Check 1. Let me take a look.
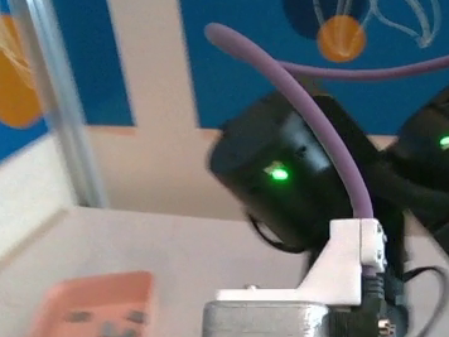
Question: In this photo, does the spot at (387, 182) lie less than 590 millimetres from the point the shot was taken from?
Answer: yes

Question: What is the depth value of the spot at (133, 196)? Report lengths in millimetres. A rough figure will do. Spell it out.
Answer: nine hundred twelve millimetres

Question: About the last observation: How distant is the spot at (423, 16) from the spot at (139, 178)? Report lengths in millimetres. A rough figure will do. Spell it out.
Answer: five hundred twenty-seven millimetres

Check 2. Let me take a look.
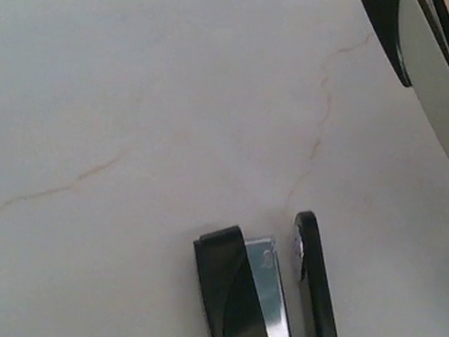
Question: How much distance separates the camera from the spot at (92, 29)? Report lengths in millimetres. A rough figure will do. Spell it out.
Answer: three hundred sixty-one millimetres

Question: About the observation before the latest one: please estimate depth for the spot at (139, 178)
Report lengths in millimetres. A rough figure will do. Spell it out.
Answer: eight hundred eighty-eight millimetres

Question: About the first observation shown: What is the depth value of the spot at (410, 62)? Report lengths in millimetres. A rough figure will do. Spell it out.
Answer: six hundred thirty-one millimetres

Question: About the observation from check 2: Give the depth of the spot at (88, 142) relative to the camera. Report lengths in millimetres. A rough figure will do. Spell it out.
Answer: three hundred three millimetres

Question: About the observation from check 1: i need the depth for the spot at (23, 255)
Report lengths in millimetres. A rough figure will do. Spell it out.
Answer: seven hundred sixty-three millimetres

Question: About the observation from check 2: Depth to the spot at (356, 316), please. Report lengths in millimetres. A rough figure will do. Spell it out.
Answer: two hundred forty-nine millimetres

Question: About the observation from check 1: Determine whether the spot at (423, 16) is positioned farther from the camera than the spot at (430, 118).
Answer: yes

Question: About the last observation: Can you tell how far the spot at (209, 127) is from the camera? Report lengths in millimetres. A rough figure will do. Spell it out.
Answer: three hundred seventeen millimetres

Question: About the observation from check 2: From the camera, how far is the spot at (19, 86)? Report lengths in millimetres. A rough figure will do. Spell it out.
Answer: three hundred twenty-four millimetres

